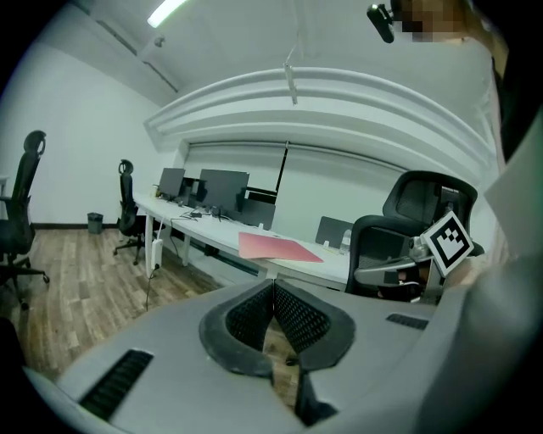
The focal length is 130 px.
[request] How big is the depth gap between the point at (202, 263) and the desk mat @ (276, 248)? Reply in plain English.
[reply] Just about 88 cm.
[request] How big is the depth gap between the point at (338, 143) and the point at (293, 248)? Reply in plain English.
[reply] Just about 39 cm.
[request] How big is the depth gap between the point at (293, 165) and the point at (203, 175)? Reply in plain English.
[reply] Just about 20 cm.
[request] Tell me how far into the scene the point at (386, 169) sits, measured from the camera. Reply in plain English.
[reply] It's roughly 112 cm from the lens.
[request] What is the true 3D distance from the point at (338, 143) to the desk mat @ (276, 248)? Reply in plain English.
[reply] 125 cm
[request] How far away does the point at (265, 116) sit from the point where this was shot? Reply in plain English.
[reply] That's 127 cm.
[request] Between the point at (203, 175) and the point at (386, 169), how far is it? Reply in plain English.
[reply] My estimate is 202 cm.
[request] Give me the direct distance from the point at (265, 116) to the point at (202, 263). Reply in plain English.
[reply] Looks like 204 cm.
